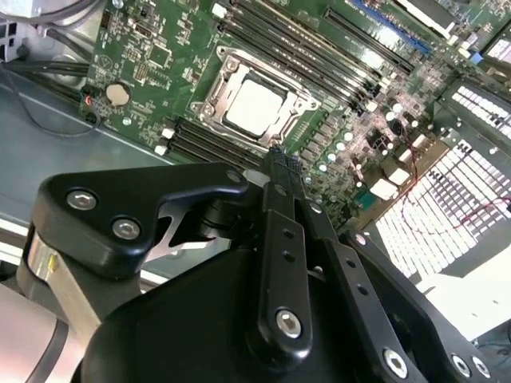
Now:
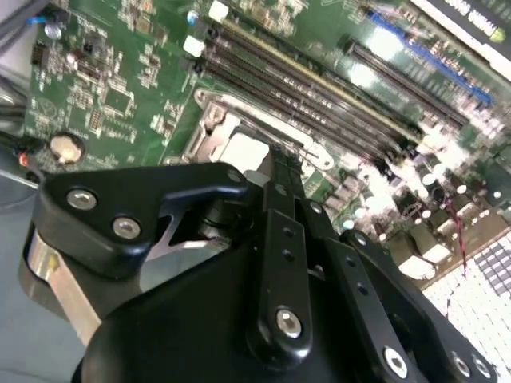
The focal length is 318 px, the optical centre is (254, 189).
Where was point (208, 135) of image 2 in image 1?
[226, 81]
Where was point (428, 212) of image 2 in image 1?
[391, 145]
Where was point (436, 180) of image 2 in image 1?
[395, 117]
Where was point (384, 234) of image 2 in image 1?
[360, 165]
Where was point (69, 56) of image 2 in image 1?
[129, 19]
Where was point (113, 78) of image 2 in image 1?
[158, 38]
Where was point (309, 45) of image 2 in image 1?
[298, 12]
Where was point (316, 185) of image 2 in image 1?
[306, 124]
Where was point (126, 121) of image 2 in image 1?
[164, 72]
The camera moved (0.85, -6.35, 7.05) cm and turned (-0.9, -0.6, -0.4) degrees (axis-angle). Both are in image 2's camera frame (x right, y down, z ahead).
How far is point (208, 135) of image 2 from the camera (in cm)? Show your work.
Same point in image 1: (226, 81)
Lens distortion: small
Without the rotation = (226, 81) rotated by (0.9, 0.6, 0.4) degrees = (230, 75)
Shift in y = 75 - 135 = -60 px
Pixels from centre = 75 - 189 = -114 px
Depth = (focal length × move down - pixels from centre × move ahead) / shift = (318 × (-6.35) - (-114) × 7.05) / (-60) = (-2019.3 - (-803.7)) / (-60) = -1215.6 / (-60) = 20.3 cm
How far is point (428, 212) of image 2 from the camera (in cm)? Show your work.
Same point in image 1: (391, 145)
Lens distortion: small
Without the rotation = (391, 145) rotated by (0.9, 0.6, 0.4) degrees = (396, 141)
Shift in y = 141 - 212 = -71 px
Pixels from centre = 141 - 189 = -48 px
Depth = (focal length × move down - pixels from centre × move ahead) / shift = (318 × (-6.35) - (-48) × 7.05) / (-71) = (-2019.3 - (-338.4)) / (-71) = -1680.9 / (-71) = 23.7 cm
